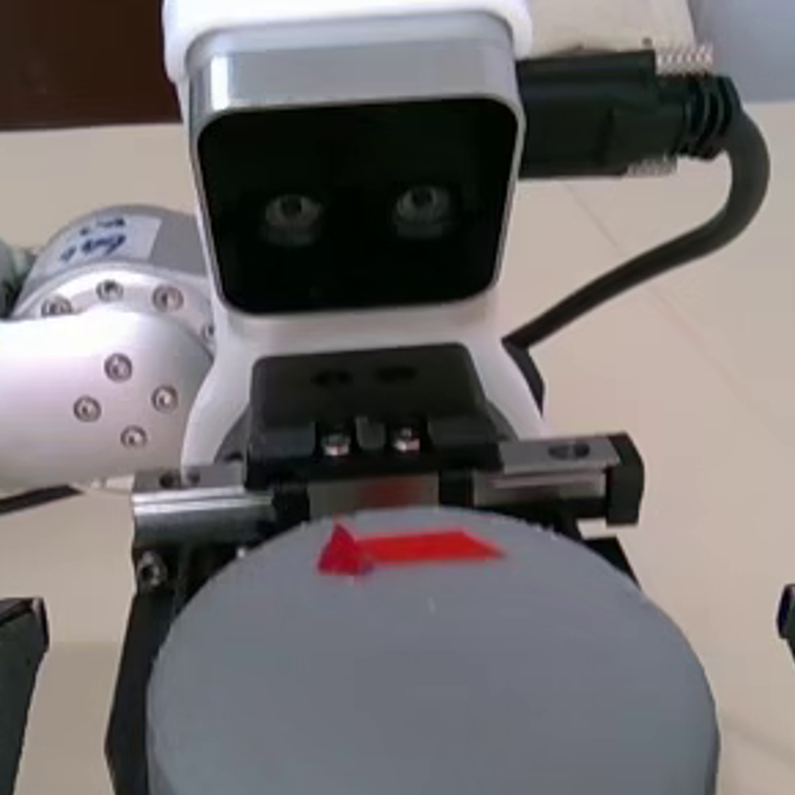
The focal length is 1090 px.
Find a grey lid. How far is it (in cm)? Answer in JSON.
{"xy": [437, 771], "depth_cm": 8.2}
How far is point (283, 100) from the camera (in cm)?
12.7
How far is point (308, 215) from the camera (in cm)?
14.6
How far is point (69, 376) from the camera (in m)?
0.22
